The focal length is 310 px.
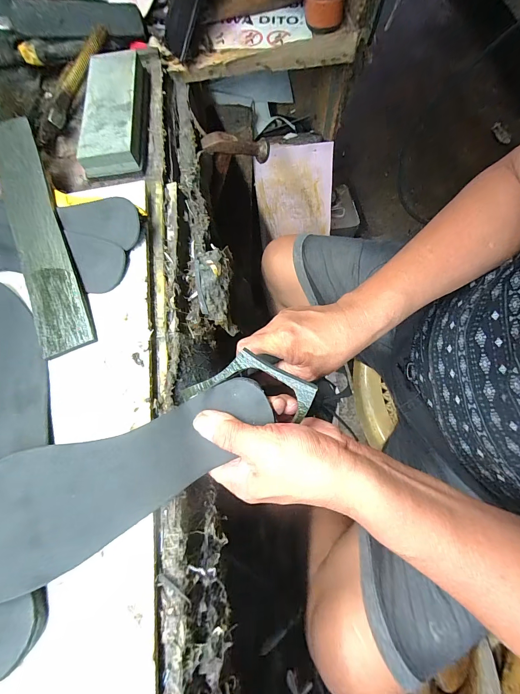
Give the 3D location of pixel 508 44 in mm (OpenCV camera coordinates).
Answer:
(944, -1154, 1063)

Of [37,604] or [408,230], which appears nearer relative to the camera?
[37,604]

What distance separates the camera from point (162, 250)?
1.039ft

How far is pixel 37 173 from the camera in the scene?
306 millimetres

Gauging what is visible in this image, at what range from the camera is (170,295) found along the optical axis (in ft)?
1.000

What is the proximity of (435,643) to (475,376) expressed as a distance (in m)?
0.295

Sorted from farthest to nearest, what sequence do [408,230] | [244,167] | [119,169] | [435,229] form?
[408,230] → [244,167] → [119,169] → [435,229]

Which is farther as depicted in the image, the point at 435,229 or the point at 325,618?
the point at 325,618

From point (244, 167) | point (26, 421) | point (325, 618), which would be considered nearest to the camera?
point (26, 421)

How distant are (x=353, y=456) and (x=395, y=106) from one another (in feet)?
5.845

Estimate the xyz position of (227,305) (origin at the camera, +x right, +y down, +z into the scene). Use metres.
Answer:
(-0.037, -0.050, 0.346)

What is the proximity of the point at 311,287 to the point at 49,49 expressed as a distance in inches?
18.72

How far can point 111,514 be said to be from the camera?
0.228 meters

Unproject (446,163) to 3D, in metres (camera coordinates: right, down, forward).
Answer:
(0.801, -0.793, 1.238)

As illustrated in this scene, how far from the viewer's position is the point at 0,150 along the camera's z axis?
1.007ft

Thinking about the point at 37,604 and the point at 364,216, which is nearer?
the point at 37,604

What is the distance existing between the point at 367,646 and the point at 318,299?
0.440 m

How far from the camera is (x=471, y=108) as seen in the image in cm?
123.0

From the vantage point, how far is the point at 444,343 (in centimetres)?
32.5

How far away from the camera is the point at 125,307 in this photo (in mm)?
287

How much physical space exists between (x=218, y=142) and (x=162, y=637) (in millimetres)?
542

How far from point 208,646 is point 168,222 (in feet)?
1.222

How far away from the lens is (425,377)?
0.389 meters
